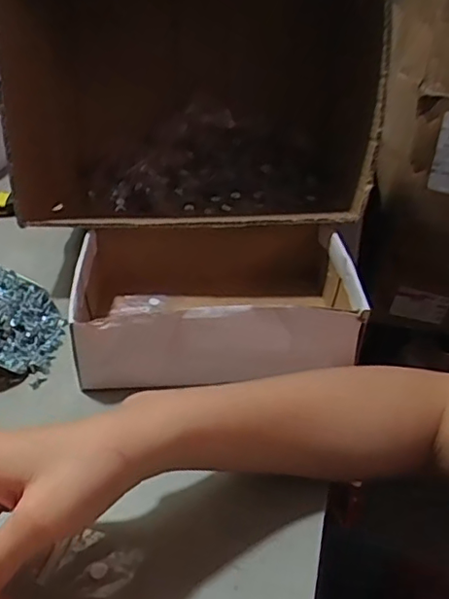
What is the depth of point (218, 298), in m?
0.469
